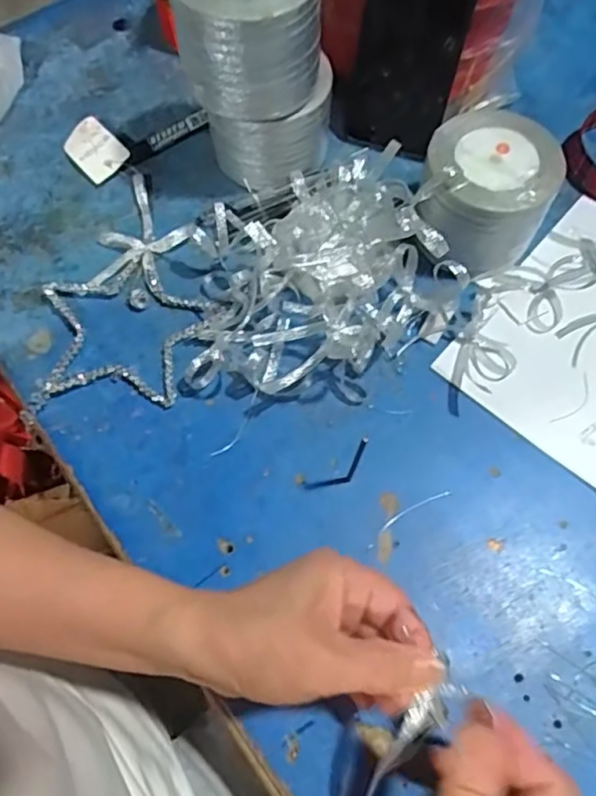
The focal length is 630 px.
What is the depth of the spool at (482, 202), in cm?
46.2
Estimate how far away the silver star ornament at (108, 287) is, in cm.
47.5
